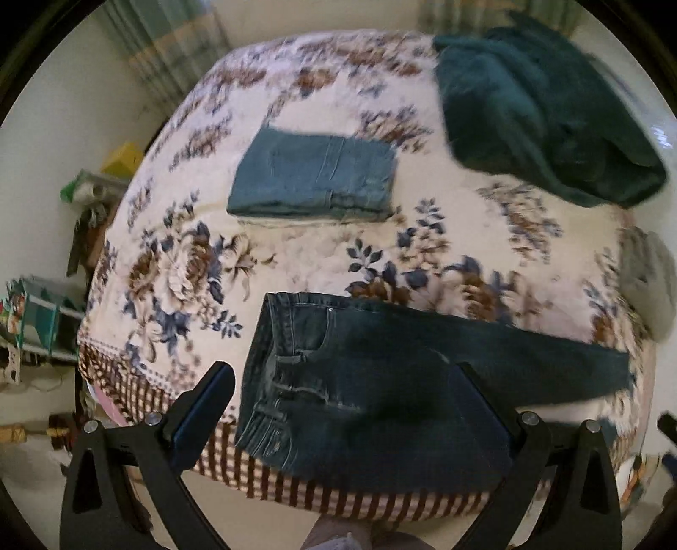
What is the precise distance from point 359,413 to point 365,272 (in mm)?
242

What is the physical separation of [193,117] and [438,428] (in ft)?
3.887

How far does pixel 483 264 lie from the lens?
440mm

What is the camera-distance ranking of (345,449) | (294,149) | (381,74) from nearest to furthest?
(345,449), (294,149), (381,74)

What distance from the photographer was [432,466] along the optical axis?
0.330 meters

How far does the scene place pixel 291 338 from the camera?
1.355 feet

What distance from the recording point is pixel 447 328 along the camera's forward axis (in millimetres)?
407

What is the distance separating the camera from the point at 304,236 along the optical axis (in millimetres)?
488

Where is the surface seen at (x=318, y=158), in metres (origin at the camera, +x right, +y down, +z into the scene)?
(-0.039, -0.240, 0.443)

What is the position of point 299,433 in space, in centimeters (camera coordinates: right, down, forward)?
(-6.4, 23.9, 36.8)

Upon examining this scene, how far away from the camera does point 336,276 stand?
0.463 m

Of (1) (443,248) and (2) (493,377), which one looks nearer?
(2) (493,377)

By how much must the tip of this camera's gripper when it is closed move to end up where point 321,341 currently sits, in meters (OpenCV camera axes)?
(-0.029, 0.054, 0.281)

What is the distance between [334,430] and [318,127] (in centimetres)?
67.6

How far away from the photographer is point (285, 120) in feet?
1.983

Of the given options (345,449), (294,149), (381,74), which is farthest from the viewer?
(381,74)

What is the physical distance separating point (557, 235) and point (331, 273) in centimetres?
52.9

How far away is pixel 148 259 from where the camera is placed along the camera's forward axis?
528mm

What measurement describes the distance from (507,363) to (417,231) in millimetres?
302

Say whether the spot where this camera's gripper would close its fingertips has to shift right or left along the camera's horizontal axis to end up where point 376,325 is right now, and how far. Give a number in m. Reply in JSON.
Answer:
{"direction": "right", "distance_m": 0.061}

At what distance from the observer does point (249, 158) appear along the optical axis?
17.95 inches

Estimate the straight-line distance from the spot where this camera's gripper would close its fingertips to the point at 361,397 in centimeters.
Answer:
29.1

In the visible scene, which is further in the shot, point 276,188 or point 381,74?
point 381,74

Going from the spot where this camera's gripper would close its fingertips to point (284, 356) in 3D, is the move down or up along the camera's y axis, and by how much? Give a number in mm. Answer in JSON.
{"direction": "down", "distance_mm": 79}

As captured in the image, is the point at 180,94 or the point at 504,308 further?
the point at 180,94

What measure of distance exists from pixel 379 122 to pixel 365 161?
235 millimetres

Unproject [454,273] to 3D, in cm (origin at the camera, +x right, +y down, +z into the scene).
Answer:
(21.1, -2.3, 44.3)
